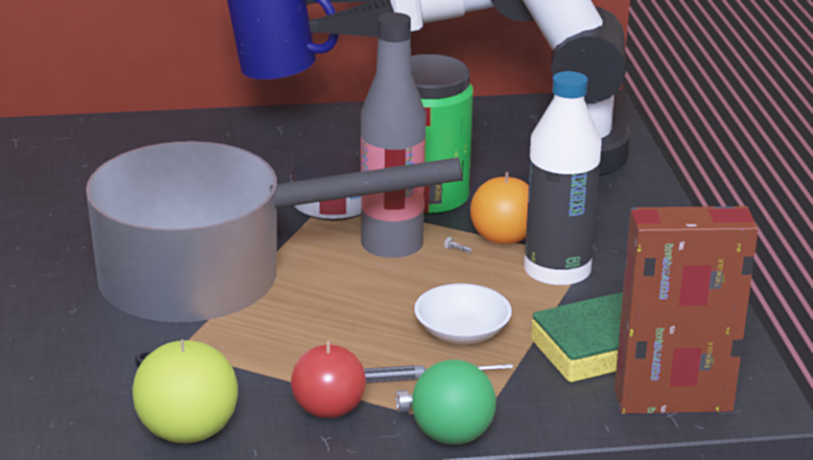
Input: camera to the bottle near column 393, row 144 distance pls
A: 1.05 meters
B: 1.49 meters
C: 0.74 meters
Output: B
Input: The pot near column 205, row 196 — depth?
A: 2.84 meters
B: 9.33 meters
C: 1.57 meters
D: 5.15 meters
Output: C
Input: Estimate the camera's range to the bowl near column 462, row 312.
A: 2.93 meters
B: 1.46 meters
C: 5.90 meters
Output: B
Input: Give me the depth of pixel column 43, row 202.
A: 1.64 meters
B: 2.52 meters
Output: A
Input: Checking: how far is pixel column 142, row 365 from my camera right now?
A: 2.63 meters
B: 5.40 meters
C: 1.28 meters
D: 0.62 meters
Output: C
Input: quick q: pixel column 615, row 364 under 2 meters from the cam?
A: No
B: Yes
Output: B
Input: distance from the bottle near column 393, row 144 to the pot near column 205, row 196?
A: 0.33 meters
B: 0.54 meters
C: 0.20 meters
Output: C
